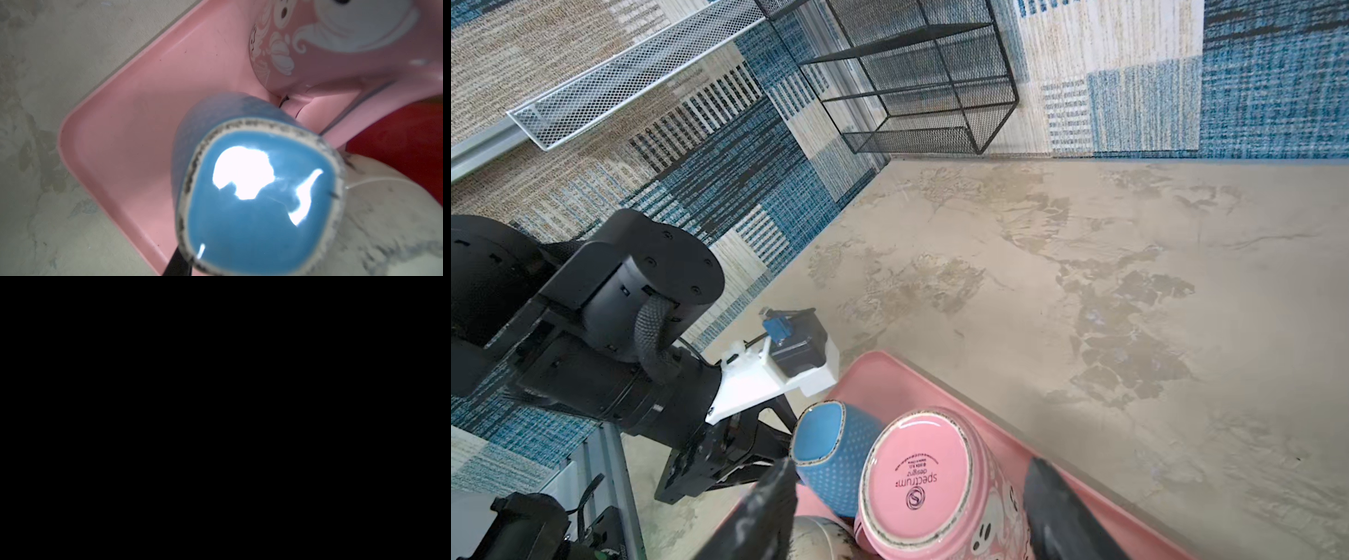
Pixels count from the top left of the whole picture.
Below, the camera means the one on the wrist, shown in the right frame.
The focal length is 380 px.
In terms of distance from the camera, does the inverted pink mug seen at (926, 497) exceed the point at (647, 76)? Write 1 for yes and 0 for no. 0
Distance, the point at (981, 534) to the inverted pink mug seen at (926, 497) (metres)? 0.034
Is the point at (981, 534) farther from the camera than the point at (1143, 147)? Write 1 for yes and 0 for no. 0
